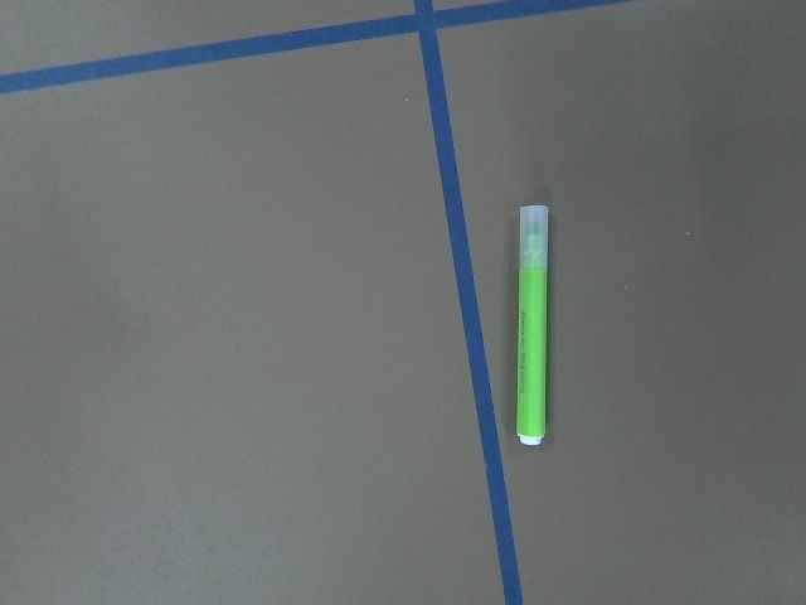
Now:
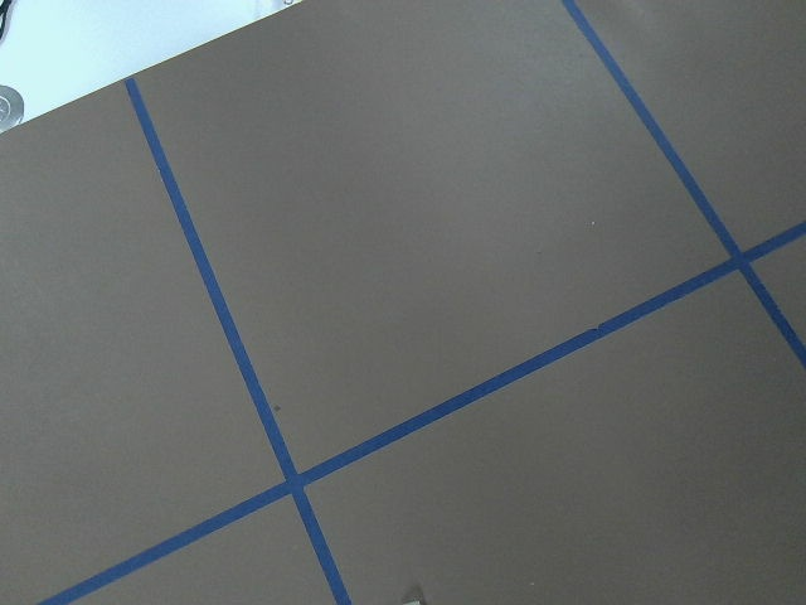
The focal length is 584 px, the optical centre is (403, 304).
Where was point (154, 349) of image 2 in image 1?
out of view
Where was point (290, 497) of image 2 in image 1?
[416, 35]
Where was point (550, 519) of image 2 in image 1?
[733, 172]
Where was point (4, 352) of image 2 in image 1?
out of view
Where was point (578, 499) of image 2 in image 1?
[775, 159]
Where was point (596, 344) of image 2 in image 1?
out of view
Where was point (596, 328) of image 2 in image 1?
out of view
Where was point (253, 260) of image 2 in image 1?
out of view
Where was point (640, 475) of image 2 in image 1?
out of view
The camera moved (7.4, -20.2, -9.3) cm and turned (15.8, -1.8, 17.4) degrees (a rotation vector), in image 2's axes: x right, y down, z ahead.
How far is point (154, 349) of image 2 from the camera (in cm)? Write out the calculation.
Same point in image 1: out of view, so can't triangulate
Estimated depth ≈ 48.7 cm
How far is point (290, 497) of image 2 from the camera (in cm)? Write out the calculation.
Same point in image 1: (416, 35)
Lens distortion: small
Corrected for the turn = (416, 35) rotated by (-15.8, 1.8, -17.4) degrees = (381, 215)
Disparity in y = 215 − 497 = -282 px
Pixels from centre = 215 − 304 = -89 px
Depth = (focal length × move down − pixels from centre × move ahead) / disparity = (584 × (-20.2) − (-89) × (-9.3)) / (-282) = (-11796.8 − 827.7) / (-282) = -12624.5 / (-282) = 44.8 cm
